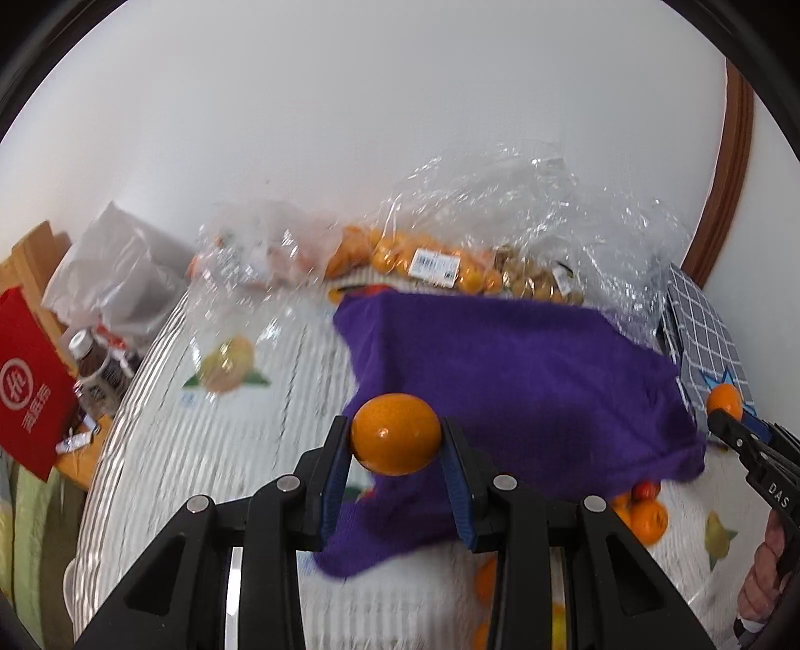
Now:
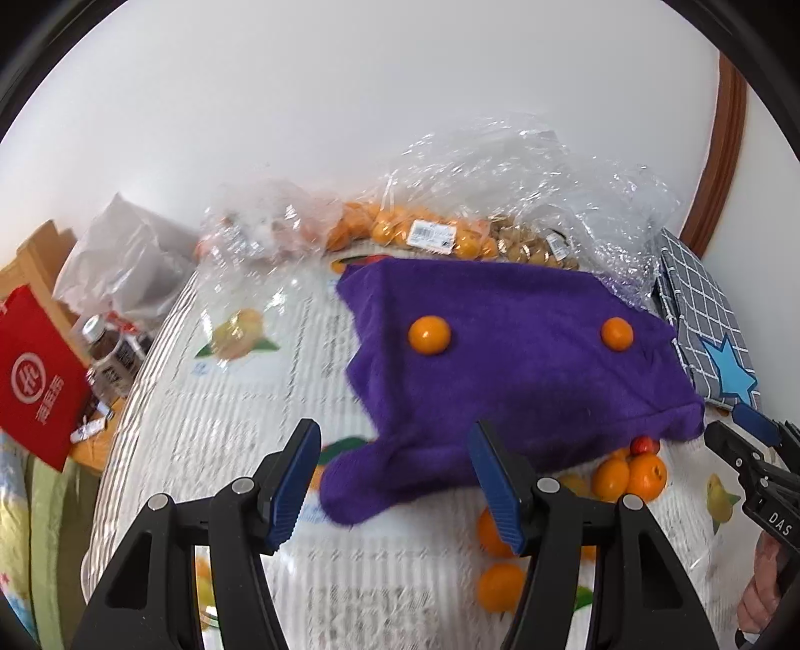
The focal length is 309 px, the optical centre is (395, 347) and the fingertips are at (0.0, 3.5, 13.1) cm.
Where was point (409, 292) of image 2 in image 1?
[410, 329]
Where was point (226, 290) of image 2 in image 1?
[217, 317]
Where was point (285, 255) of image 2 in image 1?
[280, 283]
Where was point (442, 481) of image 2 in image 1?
[440, 533]
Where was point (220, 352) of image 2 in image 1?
[208, 384]
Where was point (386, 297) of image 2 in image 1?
[386, 334]
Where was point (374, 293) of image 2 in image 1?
[373, 330]
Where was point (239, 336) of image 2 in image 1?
[229, 367]
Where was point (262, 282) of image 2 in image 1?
[255, 310]
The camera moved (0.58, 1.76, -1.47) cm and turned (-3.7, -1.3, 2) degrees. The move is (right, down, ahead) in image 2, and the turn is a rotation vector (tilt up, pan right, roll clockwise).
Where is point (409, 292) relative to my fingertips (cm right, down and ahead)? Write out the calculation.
Same point in image 1: (410, 329)
Lens distortion: small
Corrected for the turn = (410, 329) rotated by (3.7, 1.3, -2) degrees = (416, 308)
Disparity in y = 308 - 292 = 16 px
Pixels from centre = 308 - 347 = -39 px
Depth = (focal length · move down - pixels from centre · move ahead) / disparity = (309 · 1.76 - (-39) · (-1.47)) / 16 = (543.84 - 57.33) / 16 = 486.51 / 16 = 30.4 cm
Right of the camera = (x - centre x) · depth / focal length = (409 - 395) · 30.4 / 309 = 1.4 cm
Down from the camera = (y - centre y) · depth / focal length = (292 - 347) · 30.4 / 309 = -5.4 cm
Offset = (right, down, depth) - fingertips = (1.4, -5.4, 30.4) - (0.0, 3.5, 13.1) = (1.4, -8.9, 17.3) cm
Would closing now pinch that exact spot? no
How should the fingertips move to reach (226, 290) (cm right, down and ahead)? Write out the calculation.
Same point in image 1: (217, 317)
Lens distortion: too large to triangulate
Estimated depth ≈ 27.0 cm
Right of the camera ≈ -16.8 cm
Down from the camera ≈ -5.6 cm
Offset = (right, down, depth) - fingertips = (-16.8, -5.6, 27.0) - (0.0, 3.5, 13.1) = (-16.8, -9.1, 13.9) cm
Would closing now pinch that exact spot? no
